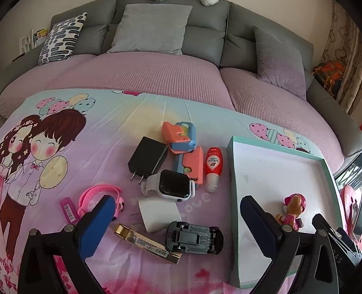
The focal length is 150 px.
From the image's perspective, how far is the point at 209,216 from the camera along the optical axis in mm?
180

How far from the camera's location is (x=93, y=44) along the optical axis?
27.66 inches

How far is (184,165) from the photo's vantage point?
210 mm

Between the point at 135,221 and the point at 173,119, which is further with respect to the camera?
the point at 173,119

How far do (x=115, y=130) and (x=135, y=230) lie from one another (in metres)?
0.177

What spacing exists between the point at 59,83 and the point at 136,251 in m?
0.611

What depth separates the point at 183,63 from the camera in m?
0.571

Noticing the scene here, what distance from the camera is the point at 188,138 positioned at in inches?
8.47

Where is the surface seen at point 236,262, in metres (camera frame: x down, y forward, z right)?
(0.129, 0.120, 0.063)

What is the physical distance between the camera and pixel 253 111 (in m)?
0.435

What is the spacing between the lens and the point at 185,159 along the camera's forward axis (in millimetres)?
216

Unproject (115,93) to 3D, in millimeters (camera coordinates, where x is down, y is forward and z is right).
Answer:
(-143, 342, -168)

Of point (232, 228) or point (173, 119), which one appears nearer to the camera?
point (232, 228)

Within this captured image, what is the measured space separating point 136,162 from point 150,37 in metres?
0.716

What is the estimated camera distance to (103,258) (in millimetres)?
120

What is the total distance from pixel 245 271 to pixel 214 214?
97mm

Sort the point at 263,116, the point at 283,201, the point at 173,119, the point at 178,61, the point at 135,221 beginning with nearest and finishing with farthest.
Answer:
the point at 135,221 < the point at 283,201 < the point at 173,119 < the point at 263,116 < the point at 178,61
